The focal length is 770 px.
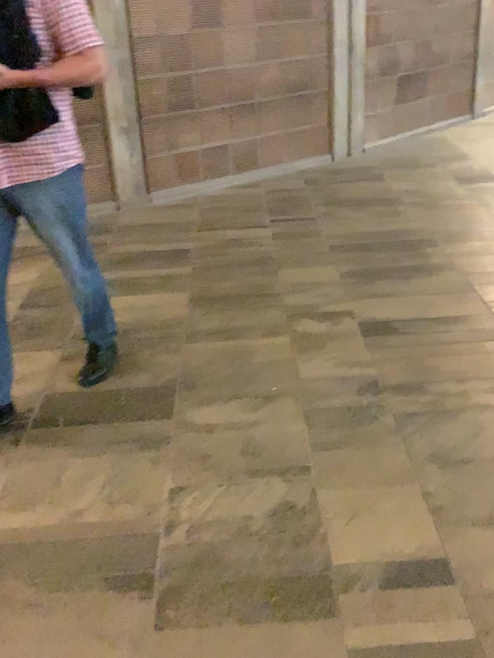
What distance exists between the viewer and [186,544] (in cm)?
212

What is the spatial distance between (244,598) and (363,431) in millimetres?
820

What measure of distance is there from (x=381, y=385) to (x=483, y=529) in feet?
2.75

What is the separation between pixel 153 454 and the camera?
253 centimetres

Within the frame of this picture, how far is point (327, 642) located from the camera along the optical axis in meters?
1.79

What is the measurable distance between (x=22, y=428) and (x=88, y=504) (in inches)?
21.3

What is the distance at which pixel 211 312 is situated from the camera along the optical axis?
3.52 meters

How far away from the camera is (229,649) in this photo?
1.79 metres

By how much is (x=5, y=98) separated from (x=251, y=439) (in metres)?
1.33

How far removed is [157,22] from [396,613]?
4161 mm

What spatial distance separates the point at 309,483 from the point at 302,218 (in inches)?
105

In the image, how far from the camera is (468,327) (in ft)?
10.7

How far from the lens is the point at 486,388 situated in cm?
279

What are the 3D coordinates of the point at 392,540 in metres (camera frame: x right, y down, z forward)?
(0.39, 0.57, 2.08)

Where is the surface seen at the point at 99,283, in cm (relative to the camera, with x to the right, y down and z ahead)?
(-55, -17, 287)

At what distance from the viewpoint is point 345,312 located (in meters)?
3.45

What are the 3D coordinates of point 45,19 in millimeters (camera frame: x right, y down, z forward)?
(-603, -926, 2295)

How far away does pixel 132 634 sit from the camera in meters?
1.85
